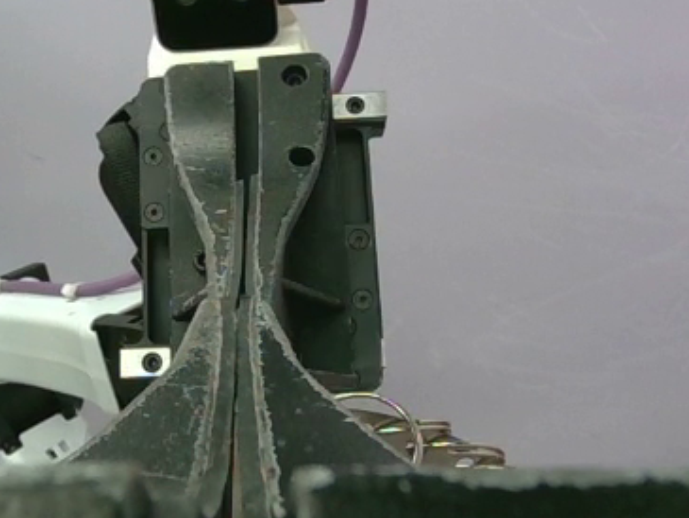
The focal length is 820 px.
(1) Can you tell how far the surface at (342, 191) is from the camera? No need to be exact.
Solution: around 25 cm
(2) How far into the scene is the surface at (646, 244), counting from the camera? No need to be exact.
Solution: around 84 cm
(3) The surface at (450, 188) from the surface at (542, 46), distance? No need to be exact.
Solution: around 15 cm
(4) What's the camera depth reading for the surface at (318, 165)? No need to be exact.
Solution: around 22 cm
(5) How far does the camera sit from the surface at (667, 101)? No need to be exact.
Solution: around 80 cm
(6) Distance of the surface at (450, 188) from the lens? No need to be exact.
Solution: around 78 cm
